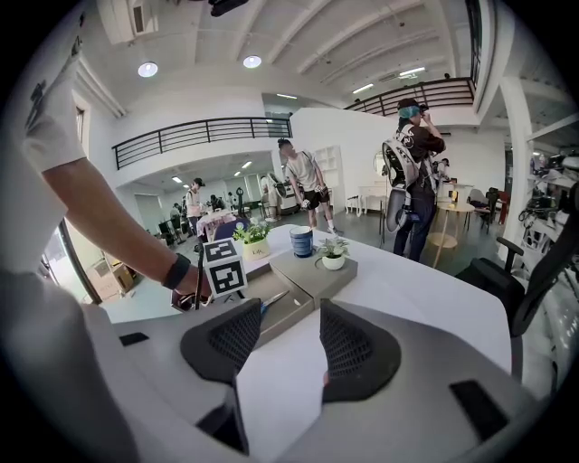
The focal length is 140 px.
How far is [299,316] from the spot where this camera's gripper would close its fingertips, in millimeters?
220

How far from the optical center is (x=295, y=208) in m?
4.67

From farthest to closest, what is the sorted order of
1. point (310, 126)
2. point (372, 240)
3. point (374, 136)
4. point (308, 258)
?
1. point (310, 126)
2. point (374, 136)
3. point (372, 240)
4. point (308, 258)

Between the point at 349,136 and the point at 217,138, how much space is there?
3.92 meters

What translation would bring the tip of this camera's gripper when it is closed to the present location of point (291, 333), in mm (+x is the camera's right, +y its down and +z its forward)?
(10, 165, 151)

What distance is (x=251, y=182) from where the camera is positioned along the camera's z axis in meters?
7.12

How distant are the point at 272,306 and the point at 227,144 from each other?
480.6cm

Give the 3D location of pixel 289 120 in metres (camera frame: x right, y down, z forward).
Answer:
(-0.016, -4.289, 4.354)

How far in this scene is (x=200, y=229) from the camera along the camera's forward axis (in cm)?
204.9

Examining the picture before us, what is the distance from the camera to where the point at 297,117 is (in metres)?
4.00

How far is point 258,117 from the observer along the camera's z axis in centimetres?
390.3

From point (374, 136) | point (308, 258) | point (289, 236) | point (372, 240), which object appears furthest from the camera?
point (374, 136)

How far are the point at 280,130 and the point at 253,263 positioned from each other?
5676mm

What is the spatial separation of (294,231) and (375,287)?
11.73 inches

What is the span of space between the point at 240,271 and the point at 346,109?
4.39 m

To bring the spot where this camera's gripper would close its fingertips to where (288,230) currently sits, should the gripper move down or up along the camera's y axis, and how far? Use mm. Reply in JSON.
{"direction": "up", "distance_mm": 71}

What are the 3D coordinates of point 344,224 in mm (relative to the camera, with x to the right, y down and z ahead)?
(1191, -181, 2899)

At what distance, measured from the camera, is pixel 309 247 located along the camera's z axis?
0.44 meters

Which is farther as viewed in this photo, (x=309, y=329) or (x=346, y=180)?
(x=346, y=180)

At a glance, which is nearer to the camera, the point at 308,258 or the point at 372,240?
the point at 308,258

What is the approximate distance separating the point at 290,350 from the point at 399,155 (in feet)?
4.55

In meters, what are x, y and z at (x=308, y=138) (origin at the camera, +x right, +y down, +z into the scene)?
(0.591, -3.154, 4.025)

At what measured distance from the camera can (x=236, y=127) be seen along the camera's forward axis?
12.134ft

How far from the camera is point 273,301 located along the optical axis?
35.0cm

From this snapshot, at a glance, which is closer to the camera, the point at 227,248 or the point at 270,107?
the point at 227,248

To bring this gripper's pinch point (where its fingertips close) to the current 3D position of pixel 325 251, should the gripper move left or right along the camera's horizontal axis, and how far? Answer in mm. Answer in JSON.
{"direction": "right", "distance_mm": 99}

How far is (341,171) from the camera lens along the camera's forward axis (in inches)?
139.79
